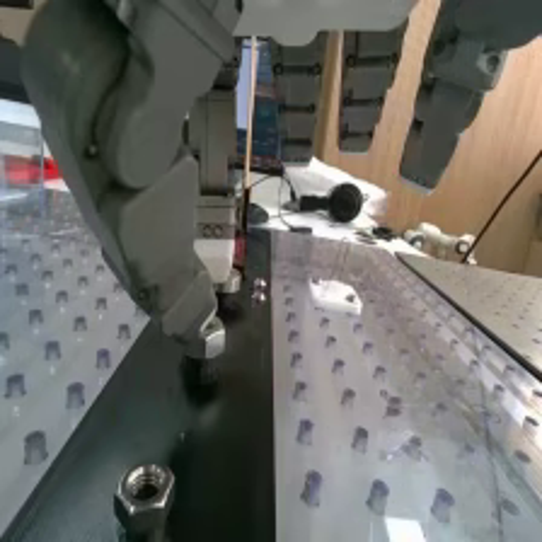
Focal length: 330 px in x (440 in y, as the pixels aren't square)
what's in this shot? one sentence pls A grey robotic hand reaches down over a black strip between clear panels dotted with pegs or holes, with a metal hex nut in the foreground and a cluttered white surface behind.
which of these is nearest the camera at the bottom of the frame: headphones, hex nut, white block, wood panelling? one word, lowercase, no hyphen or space nut
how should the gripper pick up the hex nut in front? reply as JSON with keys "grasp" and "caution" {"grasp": "pinch two opposite flat sides with the fingertips", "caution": "grip firmly, since smooth metal can slip, and avoid hitting the surface below"}
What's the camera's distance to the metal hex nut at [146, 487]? about 0.083 m
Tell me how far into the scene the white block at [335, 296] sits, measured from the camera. about 0.263 m
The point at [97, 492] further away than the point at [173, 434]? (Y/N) N
